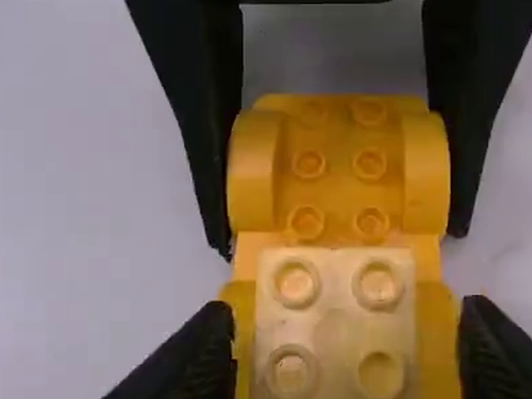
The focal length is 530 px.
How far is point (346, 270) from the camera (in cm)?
11.5
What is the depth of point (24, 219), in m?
0.16
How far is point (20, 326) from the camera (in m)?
0.14
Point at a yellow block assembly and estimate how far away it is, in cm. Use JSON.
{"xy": [339, 179], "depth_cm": 13.5}
